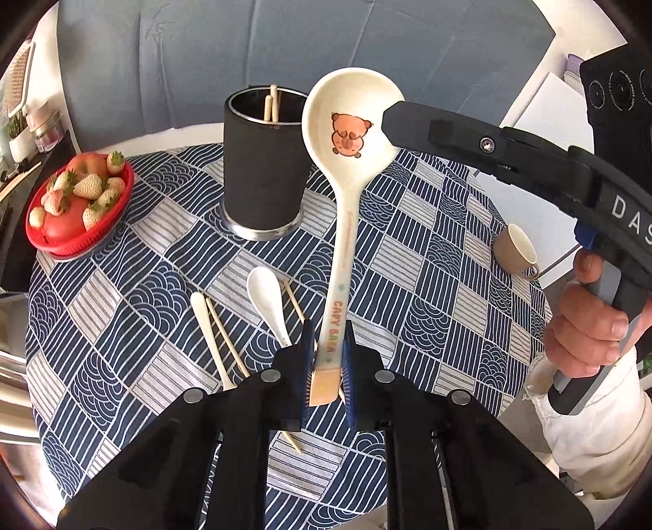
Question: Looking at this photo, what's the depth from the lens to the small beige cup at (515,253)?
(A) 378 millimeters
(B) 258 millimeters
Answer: A

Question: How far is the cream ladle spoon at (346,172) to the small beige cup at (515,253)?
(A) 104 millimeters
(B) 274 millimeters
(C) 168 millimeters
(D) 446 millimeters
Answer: D

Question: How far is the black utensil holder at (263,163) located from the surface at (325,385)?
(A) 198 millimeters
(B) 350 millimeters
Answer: A

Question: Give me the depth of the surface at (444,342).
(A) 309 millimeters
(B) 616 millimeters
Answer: A

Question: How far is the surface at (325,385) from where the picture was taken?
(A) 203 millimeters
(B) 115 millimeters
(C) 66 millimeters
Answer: B

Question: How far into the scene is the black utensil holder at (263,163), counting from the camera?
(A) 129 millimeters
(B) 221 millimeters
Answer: B

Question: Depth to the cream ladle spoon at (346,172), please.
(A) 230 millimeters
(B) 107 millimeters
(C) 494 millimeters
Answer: B

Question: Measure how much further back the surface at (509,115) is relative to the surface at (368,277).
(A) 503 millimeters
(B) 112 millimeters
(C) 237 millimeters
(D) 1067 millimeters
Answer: C

